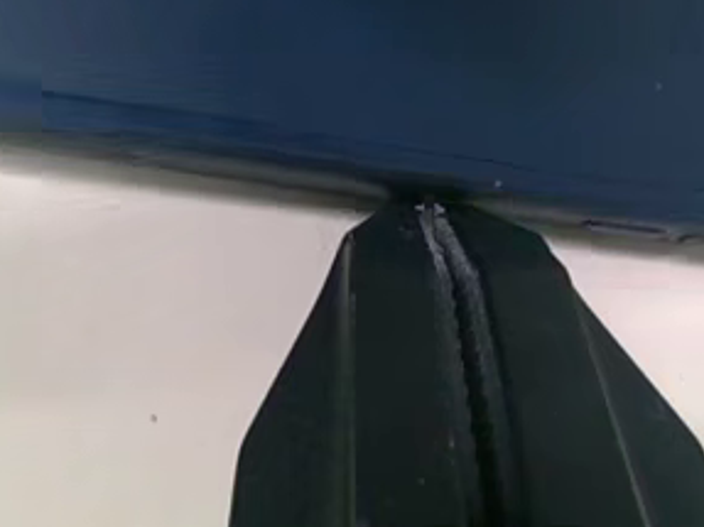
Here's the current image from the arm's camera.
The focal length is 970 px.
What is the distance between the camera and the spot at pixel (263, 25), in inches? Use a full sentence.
Looking through the camera, the spot at pixel (263, 25) is about 3.6 inches away.
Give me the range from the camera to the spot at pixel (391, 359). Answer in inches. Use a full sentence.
Judging by eye, the spot at pixel (391, 359) is 2.7 inches from the camera.
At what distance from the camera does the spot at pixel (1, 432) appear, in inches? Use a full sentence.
Along the camera's viewing axis, the spot at pixel (1, 432) is 3.5 inches out.
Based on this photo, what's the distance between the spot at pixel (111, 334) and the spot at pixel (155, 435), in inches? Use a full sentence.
The spot at pixel (111, 334) and the spot at pixel (155, 435) sit about 0.4 inches from each other.
